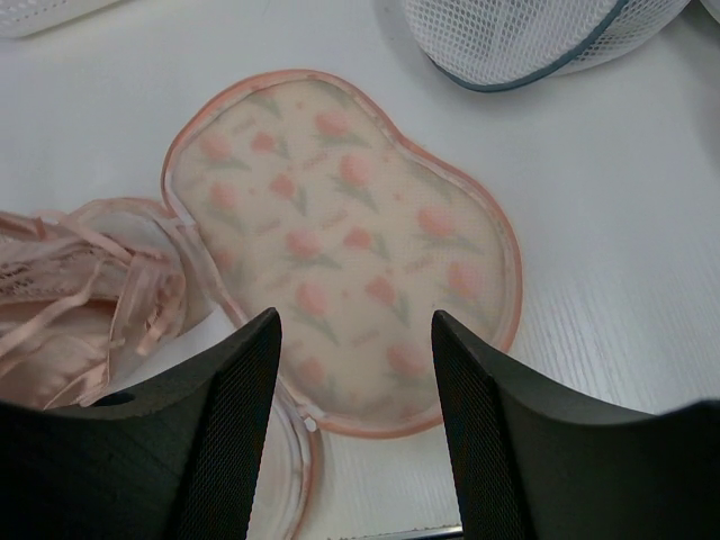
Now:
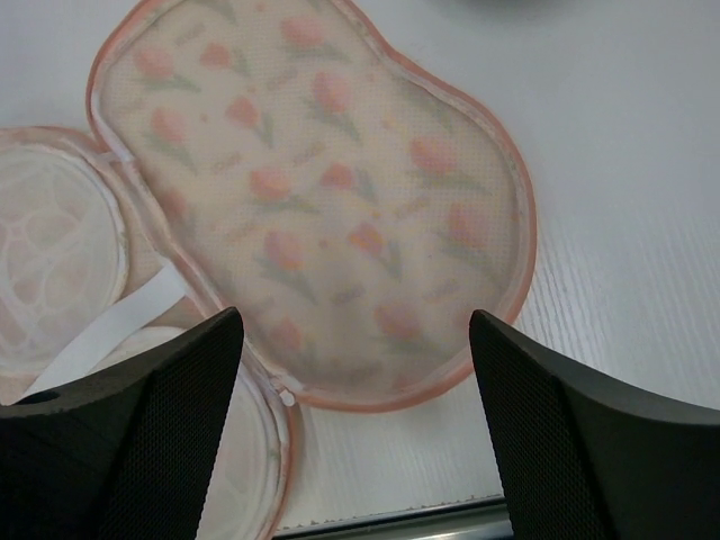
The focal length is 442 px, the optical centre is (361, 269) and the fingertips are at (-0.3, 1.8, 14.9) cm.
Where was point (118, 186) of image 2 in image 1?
[182, 245]
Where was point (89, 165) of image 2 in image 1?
[160, 228]
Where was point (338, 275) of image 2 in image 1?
[356, 320]
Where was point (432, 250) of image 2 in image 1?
[435, 300]
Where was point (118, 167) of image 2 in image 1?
[182, 229]
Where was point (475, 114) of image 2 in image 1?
[470, 188]
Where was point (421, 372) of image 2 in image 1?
[424, 404]
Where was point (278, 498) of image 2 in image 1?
[299, 512]
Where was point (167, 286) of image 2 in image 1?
[216, 326]
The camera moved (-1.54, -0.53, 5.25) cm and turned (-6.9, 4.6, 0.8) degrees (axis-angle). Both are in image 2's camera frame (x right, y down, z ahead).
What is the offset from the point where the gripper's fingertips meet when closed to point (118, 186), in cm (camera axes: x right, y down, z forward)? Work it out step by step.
Same point in image 1: (182, 245)
Lens distortion: small
Corrected for the turn = (182, 245) rotated by (6.9, -4.6, -0.8) degrees = (136, 192)
Parallax in x = 136 − 118 = 18 px
Pixels from centre = 136 − 361 = -225 px
Depth = (focal length × move right − pixels from centre × move ahead) / parallax = (442 × (-1.54) − (-225) × 5.25) / 18 = (-680.68 − (-1181.25)) / 18 = 500.57 / 18 = 27.8 cm
Right of the camera ≈ -15.5 cm
Down from the camera ≈ -5.3 cm
From the fingertips = (right, down, depth) − fingertips = (-15.5, -5.3, 27.8) − (-0.3, 1.8, 14.9) = (-15.2, -7.1, 12.9) cm
Between the fingers? no
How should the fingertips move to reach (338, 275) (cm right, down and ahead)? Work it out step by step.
Same point in image 1: (356, 320)
Lens distortion: small
Corrected for the turn = (356, 320) rotated by (6.9, -4.6, -0.8) degrees = (321, 267)
Parallax in x = 321 − 338 = -17 px
Pixels from centre = 321 − 361 = -40 px
Depth = (focal length × move right − pixels from centre × move ahead) / parallax = (442 × (-1.54) − (-40) × 5.25) / (-17) = (-680.68 − (-210)) / (-17) = -470.68 / (-17) = 27.7 cm
Right of the camera = (x − centre x) × depth / focal length = (338 − 361) × 27.7 / 442 = -1.4 cm
Down from the camera = (y − centre y) × depth / focal length = (275 − 269) × 27.7 / 442 = 0.4 cm
From the fingertips = (right, down, depth) − fingertips = (-1.4, 0.4, 27.7) − (-0.3, 1.8, 14.9) = (-1.1, -1.4, 12.8) cm
Between the fingers? no
